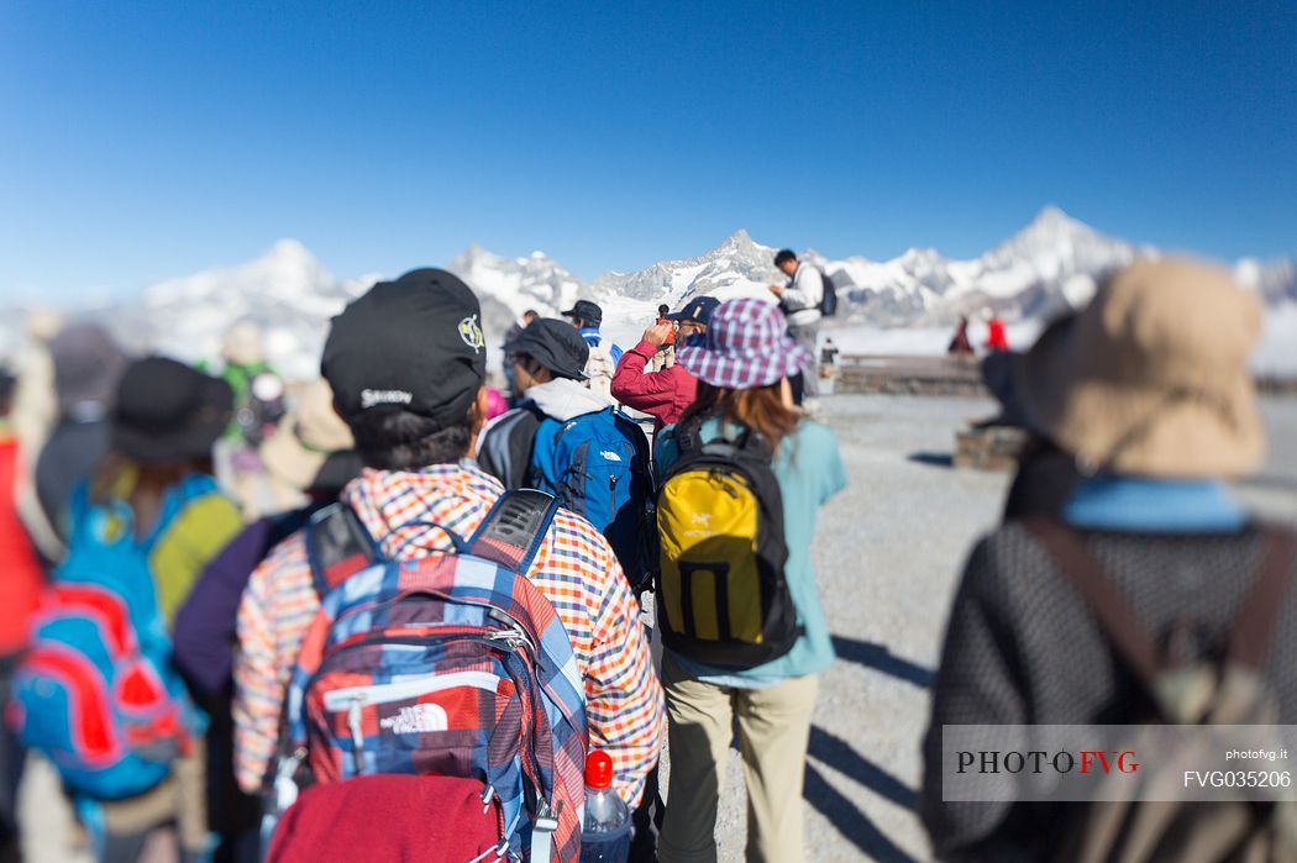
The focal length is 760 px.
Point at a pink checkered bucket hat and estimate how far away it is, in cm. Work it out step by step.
Pixel: (745, 347)
Edge pixels: (676, 356), (809, 351)
Span in pixels = √((809 − 676)² + (356 − 351)²) = 133 px
Real span ≈ 26.7 cm
Depth = focal length × real span / span in pixels = 760 × 26.7 / 133 = 152.6 cm
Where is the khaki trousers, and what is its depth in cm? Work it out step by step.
Pixel: (759, 753)
Edge pixels: (715, 859), (741, 690)
Span in pixels = √((741 − 715)² + (859 − 690)²) = 171 px
Real span ≈ 37.1 cm
Depth = focal length × real span / span in pixels = 760 × 37.1 / 171 = 164.9 cm
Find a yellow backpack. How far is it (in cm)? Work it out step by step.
Pixel: (723, 554)
Edge pixels: (697, 420), (733, 666)
Span in pixels = √((733 − 697)² + (666 − 420)²) = 249 px
Real span ≈ 48.8 cm
Depth = focal length × real span / span in pixels = 760 × 48.8 / 249 = 148.9 cm
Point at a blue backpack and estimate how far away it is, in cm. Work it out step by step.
Pixel: (105, 657)
Edge pixels: (98, 796), (115, 501)
Span in pixels = √((115 − 98)² + (796 − 501)²) = 295 px
Real span ≈ 38.4 cm
Depth = focal length × real span / span in pixels = 760 × 38.4 / 295 = 98.9 cm
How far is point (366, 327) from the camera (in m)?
1.08
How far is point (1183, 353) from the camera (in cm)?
73.9
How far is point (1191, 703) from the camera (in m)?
0.80
